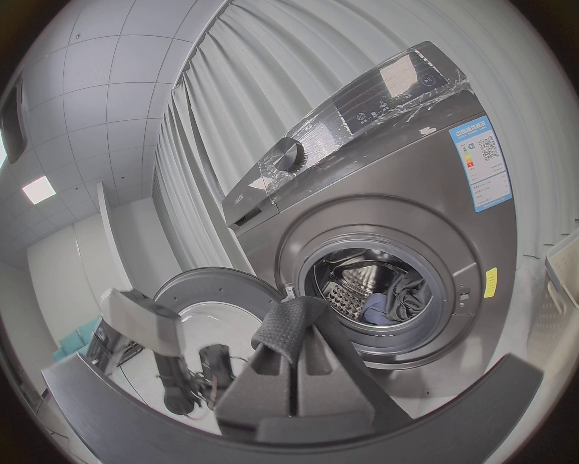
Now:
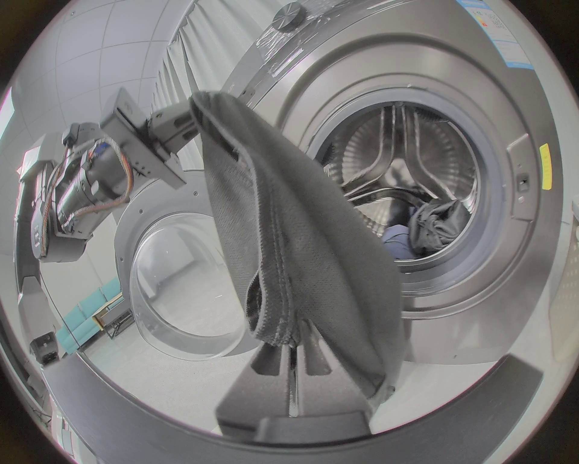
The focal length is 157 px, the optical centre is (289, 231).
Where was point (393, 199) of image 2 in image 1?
[377, 266]
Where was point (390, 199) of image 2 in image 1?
[375, 266]
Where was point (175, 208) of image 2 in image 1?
[205, 298]
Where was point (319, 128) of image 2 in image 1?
[312, 253]
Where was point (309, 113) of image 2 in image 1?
[305, 239]
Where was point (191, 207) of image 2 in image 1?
[218, 298]
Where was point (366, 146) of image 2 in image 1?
hidden
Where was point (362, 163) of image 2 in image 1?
hidden
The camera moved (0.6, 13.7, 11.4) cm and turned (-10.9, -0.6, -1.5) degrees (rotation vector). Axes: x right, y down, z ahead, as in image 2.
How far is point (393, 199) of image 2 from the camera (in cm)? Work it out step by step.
Same point in image 1: (377, 266)
Lens distortion: too large to triangulate
Estimated depth ≈ 43.5 cm
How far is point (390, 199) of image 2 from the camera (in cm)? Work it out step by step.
Same point in image 1: (375, 266)
Lens distortion: too large to triangulate
Estimated depth ≈ 44.0 cm
